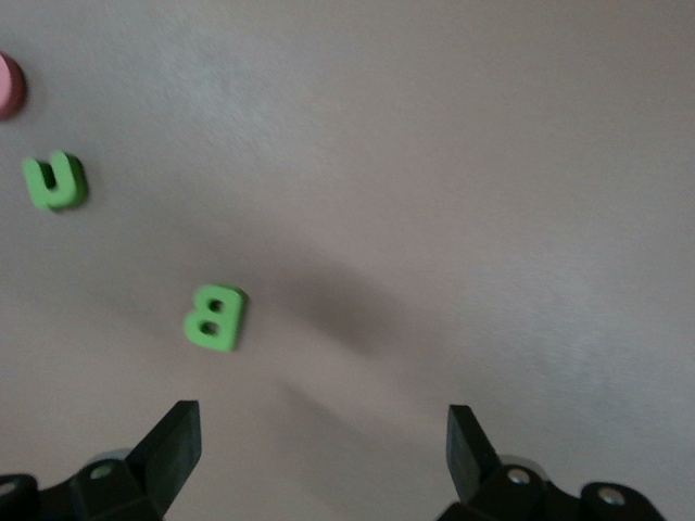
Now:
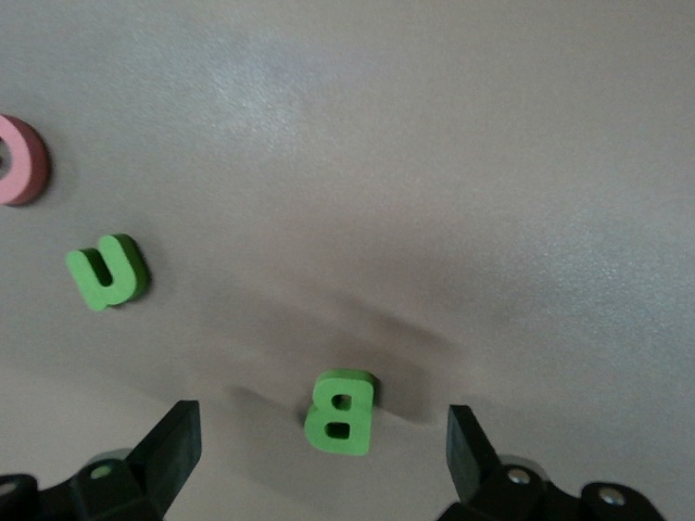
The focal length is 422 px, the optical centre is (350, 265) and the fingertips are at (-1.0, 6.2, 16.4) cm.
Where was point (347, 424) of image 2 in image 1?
[217, 324]
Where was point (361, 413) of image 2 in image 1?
[228, 316]
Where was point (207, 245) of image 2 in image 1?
[136, 173]
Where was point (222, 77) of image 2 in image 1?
[167, 53]
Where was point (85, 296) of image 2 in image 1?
[31, 194]
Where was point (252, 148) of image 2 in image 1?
[181, 107]
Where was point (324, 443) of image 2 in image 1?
[196, 337]
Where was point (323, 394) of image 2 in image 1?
[200, 297]
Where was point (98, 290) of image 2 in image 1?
[43, 191]
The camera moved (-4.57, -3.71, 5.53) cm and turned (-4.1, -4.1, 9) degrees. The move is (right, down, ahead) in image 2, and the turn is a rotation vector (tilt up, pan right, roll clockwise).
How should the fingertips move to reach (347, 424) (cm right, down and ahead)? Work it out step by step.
In image 1: (217, 324)
Lens distortion: small
Corrected for the turn = (217, 324) rotated by (4.1, 4.1, -9) degrees = (259, 310)
Shift in y = 310 - 424 = -114 px
Pixels from centre = 310 - 265 = 45 px
Depth = (focal length * move down - pixels from centre * move ahead) / shift = (422 * (-3.71) - 45 * 5.53) / (-114) = (-1565.62 - 248.85) / (-114) = -1814.47 / (-114) = 15.9 cm
Right of the camera = (x - centre x) * depth / focal length = (347 - 350) * 15.9 / 422 = -0.1 cm
Down from the camera = (y - centre y) * depth / focal length = (424 - 265) * 15.9 / 422 = 6.0 cm
Offset = (right, down, depth) - fingertips = (-0.1, 6.0, 15.9) - (-1.0, 6.2, 16.4) = (0.9, -0.2, -0.5) cm
Between the fingers? yes
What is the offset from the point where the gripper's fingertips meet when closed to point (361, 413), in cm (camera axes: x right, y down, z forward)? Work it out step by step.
In image 1: (228, 316)
Lens distortion: small
Corrected for the turn = (228, 316) rotated by (4.1, 4.1, -9) degrees = (268, 301)
Shift in y = 301 - 413 = -112 px
Pixels from centre = 301 - 265 = 36 px
Depth = (focal length * move down - pixels from centre * move ahead) / shift = (422 * (-3.71) - 36 * 5.53) / (-112) = (-1565.62 - 199.08) / (-112) = -1764.7 / (-112) = 15.8 cm
Right of the camera = (x - centre x) * depth / focal length = (361 - 350) * 15.8 / 422 = 0.4 cm
Down from the camera = (y - centre y) * depth / focal length = (413 - 265) * 15.8 / 422 = 5.5 cm
Offset = (right, down, depth) - fingertips = (0.4, 5.5, 15.8) - (-1.0, 6.2, 16.4) = (1.4, -0.7, -0.6) cm
Between the fingers? yes
